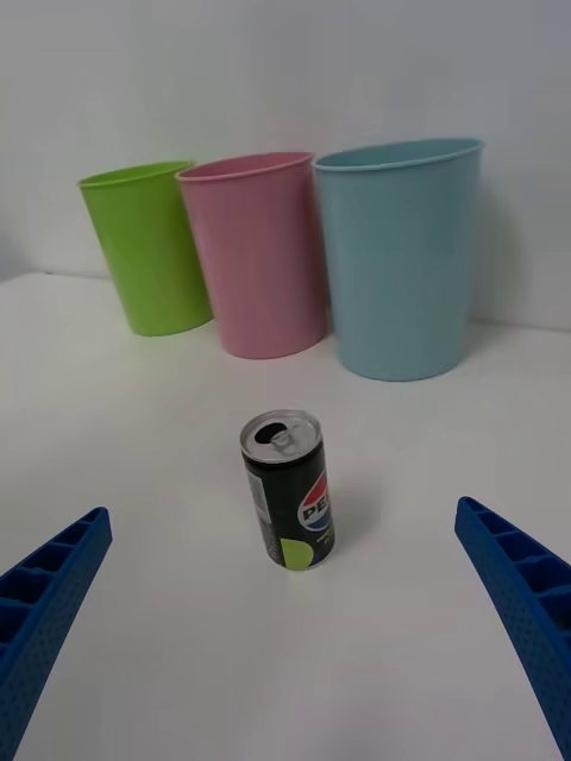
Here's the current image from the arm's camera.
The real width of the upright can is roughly 5.0 cm.
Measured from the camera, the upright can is 28.5 cm away.
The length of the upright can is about 11.3 cm.
